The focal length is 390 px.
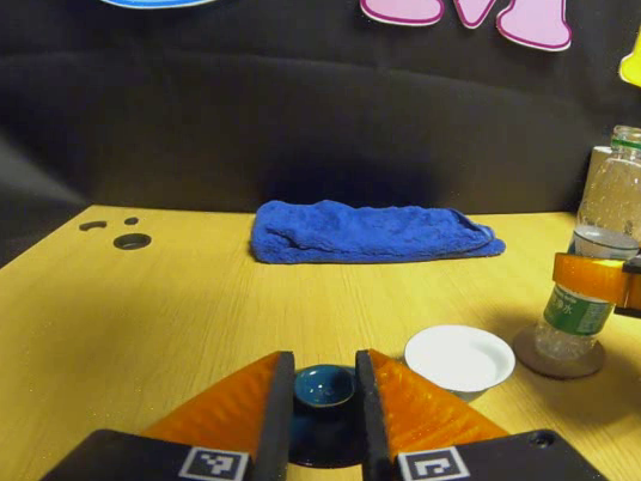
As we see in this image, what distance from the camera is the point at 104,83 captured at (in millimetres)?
414

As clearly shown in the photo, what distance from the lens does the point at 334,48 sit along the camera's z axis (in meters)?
0.43

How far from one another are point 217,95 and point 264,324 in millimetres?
338

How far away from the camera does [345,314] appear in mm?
375

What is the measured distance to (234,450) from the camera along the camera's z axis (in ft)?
0.27

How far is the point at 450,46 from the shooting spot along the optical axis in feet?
1.46

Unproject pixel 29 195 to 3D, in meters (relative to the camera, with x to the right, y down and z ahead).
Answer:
(-0.484, -0.059, 0.494)

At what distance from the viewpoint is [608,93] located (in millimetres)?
498

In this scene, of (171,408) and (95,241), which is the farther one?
(95,241)

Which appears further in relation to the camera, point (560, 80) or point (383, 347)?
point (560, 80)

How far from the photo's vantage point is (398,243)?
1.643 ft

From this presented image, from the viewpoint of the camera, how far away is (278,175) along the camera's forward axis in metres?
0.55

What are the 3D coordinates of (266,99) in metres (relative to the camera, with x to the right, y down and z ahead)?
(-0.074, -0.212, 0.471)

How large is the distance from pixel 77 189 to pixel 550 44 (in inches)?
32.46

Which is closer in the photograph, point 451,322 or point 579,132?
point 451,322

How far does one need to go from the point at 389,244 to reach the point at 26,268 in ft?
1.55

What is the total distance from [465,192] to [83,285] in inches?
22.89

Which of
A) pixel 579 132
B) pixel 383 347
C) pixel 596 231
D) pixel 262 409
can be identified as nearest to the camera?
pixel 262 409

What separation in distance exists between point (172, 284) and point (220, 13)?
0.38m

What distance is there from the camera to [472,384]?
0.737 ft

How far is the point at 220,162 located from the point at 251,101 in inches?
4.56

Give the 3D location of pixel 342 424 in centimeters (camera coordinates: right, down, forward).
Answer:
(0.8, 7.2, 11.6)

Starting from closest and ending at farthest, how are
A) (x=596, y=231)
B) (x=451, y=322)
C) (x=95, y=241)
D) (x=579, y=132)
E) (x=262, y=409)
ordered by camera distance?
(x=262, y=409) < (x=596, y=231) < (x=451, y=322) < (x=95, y=241) < (x=579, y=132)
